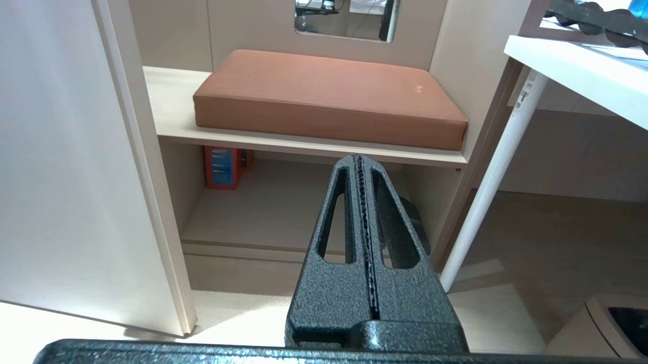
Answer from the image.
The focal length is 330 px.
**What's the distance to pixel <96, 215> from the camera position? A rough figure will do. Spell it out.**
sixty-two centimetres

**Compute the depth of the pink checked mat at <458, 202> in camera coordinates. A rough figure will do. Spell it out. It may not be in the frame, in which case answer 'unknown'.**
unknown

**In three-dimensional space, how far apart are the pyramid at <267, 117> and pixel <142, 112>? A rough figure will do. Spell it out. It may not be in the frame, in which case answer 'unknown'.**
unknown

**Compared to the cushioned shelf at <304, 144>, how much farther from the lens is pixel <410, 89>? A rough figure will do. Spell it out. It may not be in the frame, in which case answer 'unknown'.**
fourteen centimetres

